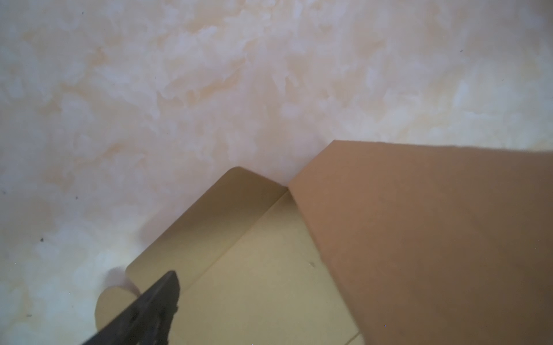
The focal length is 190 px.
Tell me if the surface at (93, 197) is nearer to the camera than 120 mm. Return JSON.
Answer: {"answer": false}
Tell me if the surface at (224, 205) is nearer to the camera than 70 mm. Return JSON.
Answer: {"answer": false}
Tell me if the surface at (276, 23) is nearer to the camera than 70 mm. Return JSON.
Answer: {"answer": false}
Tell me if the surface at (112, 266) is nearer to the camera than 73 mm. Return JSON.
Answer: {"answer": false}
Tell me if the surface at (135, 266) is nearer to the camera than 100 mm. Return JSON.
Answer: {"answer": false}
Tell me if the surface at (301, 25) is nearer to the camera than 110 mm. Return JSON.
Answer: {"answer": false}
